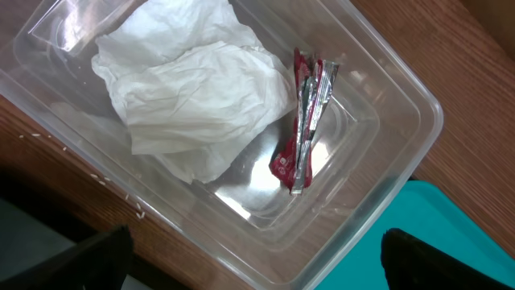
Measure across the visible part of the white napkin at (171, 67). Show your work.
Real span ≈ 15.5 cm
Endpoints: (128, 18), (243, 148)
Span in the image = √((243 − 128)² + (148 − 18)²) = 174 px
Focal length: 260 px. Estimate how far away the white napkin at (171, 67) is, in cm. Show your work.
Distance = focal length × real span / span in the image = 260 × 15.5 / 174 = 23.2 cm
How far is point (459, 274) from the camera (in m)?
0.06
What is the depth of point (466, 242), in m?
0.32
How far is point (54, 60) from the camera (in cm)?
23.5
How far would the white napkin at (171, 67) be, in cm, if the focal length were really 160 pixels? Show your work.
Distance = focal length × real span / span in the image = 160 × 15.5 / 174 = 14.3 cm
